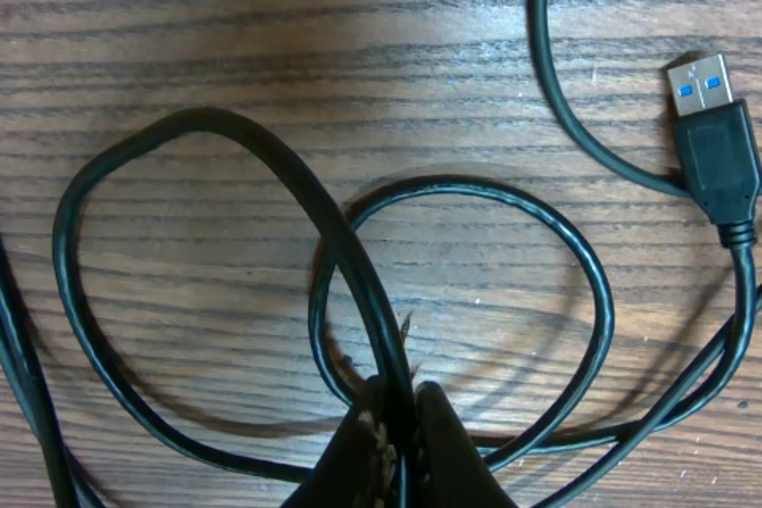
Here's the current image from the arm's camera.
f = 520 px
<question>Could you tell me how far to the left or right the USB plug @ (x=715, y=140) is from the fingers? I need it in m. No need to be exact. Reply in plain English.</question>
<answer>For the USB plug @ (x=715, y=140): 0.08 m to the right.</answer>
<question>What is the projected distance from the fingertips to the USB plug @ (x=715, y=140) along the approach direction? I need it in m. No need to be exact. Reply in plain English.</question>
<answer>0.05 m forward.</answer>
